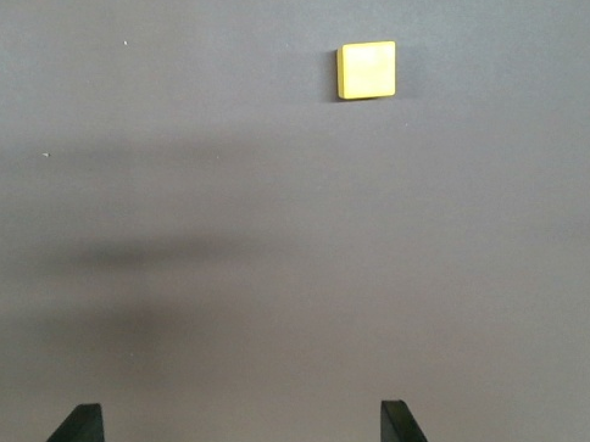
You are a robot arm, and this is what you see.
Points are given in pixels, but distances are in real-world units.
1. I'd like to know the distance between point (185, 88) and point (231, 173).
Just about 10cm.
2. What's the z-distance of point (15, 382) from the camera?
60cm from the camera.
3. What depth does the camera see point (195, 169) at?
That's 53cm.
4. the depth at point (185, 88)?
Looks like 51cm.
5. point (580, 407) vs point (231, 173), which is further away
Point (580, 407).
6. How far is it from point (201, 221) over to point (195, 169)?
Somewhere around 6cm.
